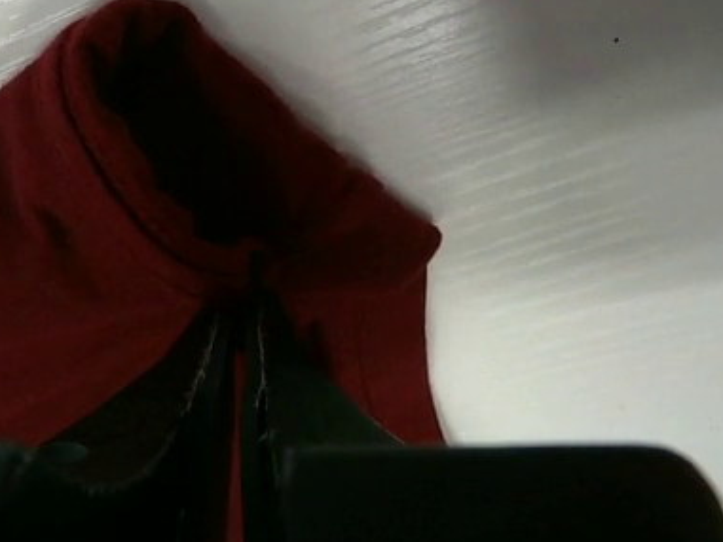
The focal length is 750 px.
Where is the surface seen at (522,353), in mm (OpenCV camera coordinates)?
(38, 20, 189)

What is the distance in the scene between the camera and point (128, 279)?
0.470ft

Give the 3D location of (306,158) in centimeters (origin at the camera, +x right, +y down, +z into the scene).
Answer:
(-1.0, -2.1, 14.0)

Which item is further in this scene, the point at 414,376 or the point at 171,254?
the point at 414,376

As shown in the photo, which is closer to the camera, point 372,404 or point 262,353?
point 262,353

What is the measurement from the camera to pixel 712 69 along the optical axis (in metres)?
0.143

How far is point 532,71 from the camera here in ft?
0.456

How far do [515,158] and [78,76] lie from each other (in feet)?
0.277

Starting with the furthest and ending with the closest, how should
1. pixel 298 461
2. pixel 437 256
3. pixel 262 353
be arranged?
1. pixel 437 256
2. pixel 262 353
3. pixel 298 461

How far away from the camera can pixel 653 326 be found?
0.614 feet

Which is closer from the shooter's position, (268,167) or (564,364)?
(268,167)

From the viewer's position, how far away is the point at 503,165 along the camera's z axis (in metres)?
0.152

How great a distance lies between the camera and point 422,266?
15.9cm

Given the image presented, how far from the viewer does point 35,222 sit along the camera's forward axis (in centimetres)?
13.6

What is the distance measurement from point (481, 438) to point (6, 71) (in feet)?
0.490

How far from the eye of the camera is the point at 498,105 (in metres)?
0.143

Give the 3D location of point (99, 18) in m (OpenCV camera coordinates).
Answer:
(-0.044, -0.042, 0.119)

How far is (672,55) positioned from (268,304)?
0.282 ft

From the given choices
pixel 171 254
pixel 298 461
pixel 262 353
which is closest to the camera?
pixel 298 461

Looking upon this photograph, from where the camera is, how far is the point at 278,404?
0.292 ft

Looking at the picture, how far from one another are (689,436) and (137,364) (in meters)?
0.150

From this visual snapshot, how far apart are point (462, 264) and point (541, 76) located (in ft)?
0.150
